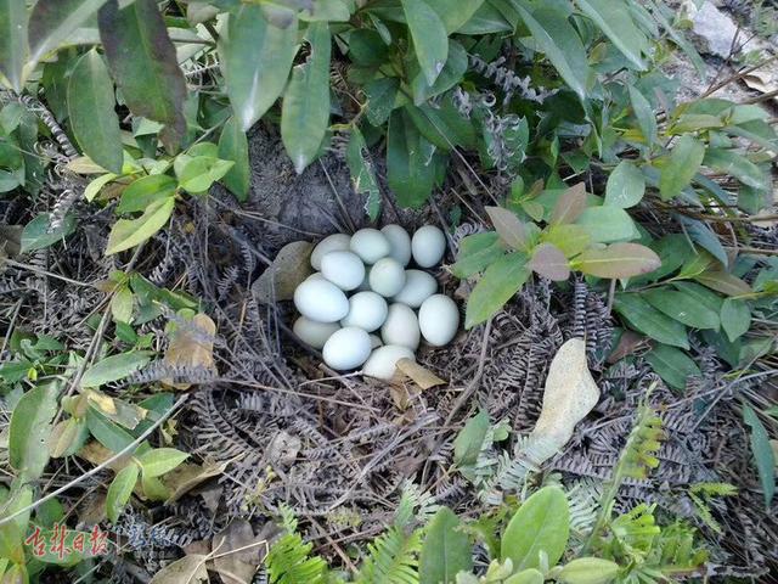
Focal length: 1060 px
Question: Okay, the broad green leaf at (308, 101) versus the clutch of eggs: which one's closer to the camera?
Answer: The broad green leaf

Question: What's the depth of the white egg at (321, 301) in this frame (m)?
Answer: 1.040m

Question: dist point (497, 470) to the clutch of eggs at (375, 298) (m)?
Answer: 0.257m

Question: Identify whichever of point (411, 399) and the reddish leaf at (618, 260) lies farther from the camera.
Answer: Point (411, 399)

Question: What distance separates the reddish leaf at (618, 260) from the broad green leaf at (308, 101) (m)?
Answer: 0.271m

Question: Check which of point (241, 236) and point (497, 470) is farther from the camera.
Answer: Point (241, 236)

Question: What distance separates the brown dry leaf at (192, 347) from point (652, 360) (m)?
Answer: 0.414m

